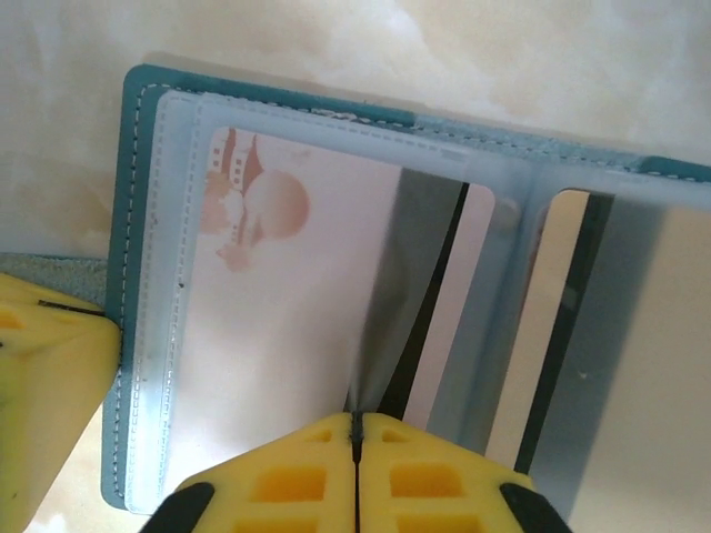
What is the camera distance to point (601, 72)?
8.1cm

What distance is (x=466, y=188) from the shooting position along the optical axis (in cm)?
8.2

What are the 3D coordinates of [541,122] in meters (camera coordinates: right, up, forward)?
(0.036, 0.029, 0.084)

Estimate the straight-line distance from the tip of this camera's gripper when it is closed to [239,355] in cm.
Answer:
3.1

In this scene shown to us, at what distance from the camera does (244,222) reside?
3.45 inches

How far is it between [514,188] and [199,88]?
0.066 meters

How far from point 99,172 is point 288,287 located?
4.9 centimetres

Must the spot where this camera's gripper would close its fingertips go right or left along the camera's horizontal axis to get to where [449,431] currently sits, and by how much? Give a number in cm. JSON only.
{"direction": "right", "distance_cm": 1.9}

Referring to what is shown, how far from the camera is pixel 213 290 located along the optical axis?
0.091 meters

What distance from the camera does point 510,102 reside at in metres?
0.084

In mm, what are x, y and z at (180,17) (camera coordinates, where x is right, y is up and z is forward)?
(-35, 51, 87)

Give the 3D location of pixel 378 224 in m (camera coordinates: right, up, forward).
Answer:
(0.004, 0.009, 0.085)

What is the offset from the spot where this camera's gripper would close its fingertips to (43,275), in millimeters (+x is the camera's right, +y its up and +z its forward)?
(-73, 34, 7)

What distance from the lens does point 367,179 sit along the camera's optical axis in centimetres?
8.4

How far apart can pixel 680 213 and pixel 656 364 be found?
30 millimetres

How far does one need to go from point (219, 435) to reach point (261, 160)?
0.062 metres

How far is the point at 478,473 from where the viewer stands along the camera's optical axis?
0.215 ft

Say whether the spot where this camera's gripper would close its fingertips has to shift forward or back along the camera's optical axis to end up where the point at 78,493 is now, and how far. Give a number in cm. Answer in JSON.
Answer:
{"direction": "forward", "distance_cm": 2.0}

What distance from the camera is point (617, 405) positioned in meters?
0.088

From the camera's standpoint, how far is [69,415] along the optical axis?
3.14 inches

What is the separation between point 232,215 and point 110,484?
0.076m

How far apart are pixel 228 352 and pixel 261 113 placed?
50 millimetres
